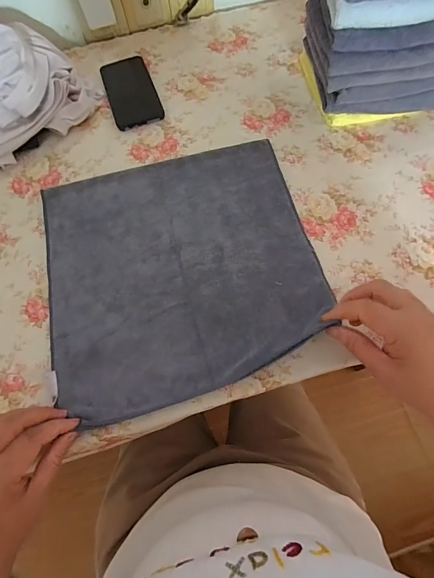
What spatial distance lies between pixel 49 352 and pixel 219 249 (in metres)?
0.241

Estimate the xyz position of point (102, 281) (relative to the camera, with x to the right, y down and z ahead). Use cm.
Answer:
(-14.6, -0.9, 39.7)

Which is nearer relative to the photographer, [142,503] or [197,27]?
[142,503]

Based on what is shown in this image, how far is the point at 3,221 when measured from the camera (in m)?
0.449

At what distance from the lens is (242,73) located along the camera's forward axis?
533 mm

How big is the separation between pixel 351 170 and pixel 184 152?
248 millimetres

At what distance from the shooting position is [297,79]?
519 millimetres

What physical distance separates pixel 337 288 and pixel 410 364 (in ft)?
0.437

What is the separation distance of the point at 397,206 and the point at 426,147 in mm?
125

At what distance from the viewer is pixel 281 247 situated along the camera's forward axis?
40.0 centimetres

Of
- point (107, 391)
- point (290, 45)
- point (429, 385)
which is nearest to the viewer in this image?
point (429, 385)

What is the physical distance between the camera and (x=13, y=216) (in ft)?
1.479

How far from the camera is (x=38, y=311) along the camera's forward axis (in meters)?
0.391

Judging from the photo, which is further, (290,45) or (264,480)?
(290,45)

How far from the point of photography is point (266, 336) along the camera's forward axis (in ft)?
1.190

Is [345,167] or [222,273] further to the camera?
[345,167]

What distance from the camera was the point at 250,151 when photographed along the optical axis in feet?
1.499

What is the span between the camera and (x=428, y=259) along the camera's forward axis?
389mm

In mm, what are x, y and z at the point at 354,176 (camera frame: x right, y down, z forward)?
(196, -160, 442)

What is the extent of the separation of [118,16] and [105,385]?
2.152 ft

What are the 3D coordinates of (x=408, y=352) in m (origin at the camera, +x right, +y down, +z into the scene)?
(0.164, 0.054, 0.267)

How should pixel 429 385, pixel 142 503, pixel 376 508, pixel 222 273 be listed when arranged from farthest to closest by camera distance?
pixel 376 508 > pixel 142 503 > pixel 222 273 > pixel 429 385

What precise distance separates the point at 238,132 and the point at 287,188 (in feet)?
0.439
